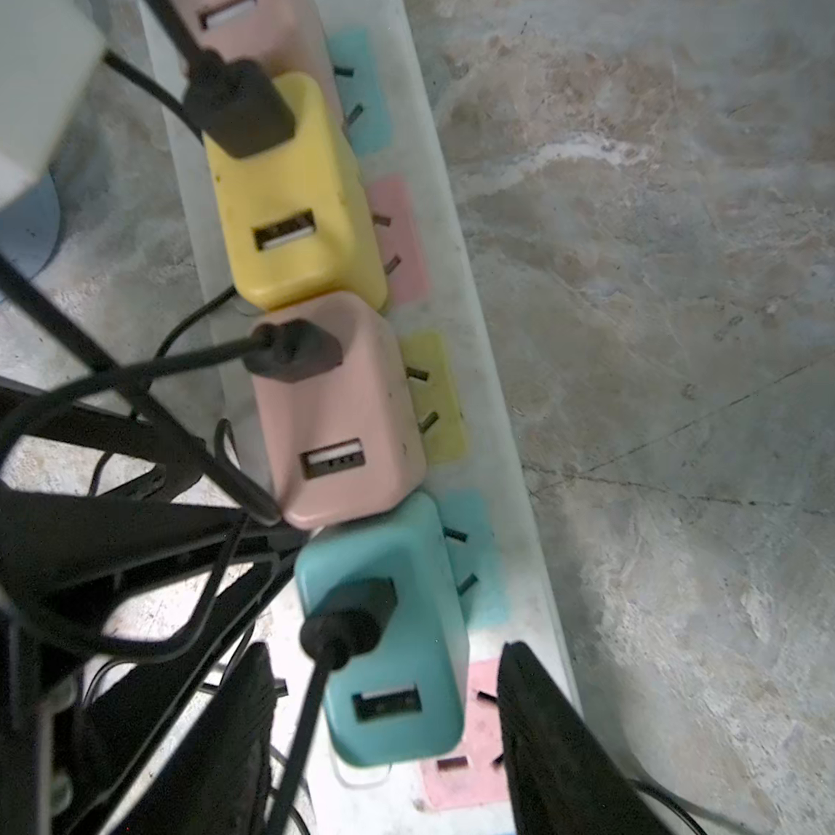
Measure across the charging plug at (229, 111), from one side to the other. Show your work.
Real span ≈ 1.4 cm
Edge pixels: (205, 134), (267, 76)
Span in the image = sqrt((267 - 205)^2 + (134 - 76)^2) = 85 px
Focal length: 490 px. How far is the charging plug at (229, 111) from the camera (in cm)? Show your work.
Distance from the camera = focal length * real span / span in the image = 490 * 1.4 / 85 = 8.1 cm
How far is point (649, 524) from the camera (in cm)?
15.5
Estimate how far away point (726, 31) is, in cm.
15.7
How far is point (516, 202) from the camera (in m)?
0.17
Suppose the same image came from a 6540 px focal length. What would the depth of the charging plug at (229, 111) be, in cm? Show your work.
Distance from the camera = focal length * real span / span in the image = 6540 * 1.4 / 85 = 107.7 cm
